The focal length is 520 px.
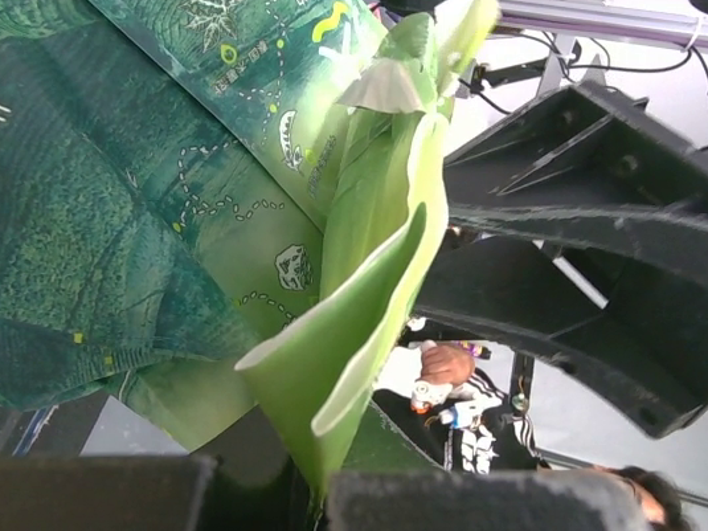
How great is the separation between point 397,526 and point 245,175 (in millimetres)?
133

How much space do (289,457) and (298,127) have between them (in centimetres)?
11.4

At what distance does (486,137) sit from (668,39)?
716 millimetres

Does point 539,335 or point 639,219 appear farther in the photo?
point 539,335

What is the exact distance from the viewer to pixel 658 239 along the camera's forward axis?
0.485ft

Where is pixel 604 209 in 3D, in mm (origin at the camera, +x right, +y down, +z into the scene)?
(75, -17, 154)

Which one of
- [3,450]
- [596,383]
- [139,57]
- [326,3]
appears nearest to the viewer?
[139,57]

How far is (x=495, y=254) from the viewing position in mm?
219

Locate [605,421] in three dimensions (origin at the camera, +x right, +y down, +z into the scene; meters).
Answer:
(1.274, 0.791, 2.581)

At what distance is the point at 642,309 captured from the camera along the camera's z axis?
0.622 ft

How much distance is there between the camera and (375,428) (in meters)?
0.086

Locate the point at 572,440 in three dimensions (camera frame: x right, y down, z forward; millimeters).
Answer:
(1097, 878, 2561)

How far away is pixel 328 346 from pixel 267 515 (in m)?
0.025

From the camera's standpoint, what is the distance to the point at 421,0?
15.52 inches

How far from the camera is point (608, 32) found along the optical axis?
2.383 ft

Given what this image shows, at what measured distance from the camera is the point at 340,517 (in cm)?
3.2

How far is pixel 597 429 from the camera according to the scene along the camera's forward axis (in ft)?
8.435

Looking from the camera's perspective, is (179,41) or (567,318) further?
(567,318)

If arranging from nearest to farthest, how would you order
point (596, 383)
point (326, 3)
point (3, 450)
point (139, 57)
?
point (139, 57) → point (326, 3) → point (596, 383) → point (3, 450)

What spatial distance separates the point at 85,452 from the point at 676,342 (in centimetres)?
32.3

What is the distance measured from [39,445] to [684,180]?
1.054ft

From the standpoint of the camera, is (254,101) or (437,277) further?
(437,277)

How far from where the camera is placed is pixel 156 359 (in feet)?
0.467
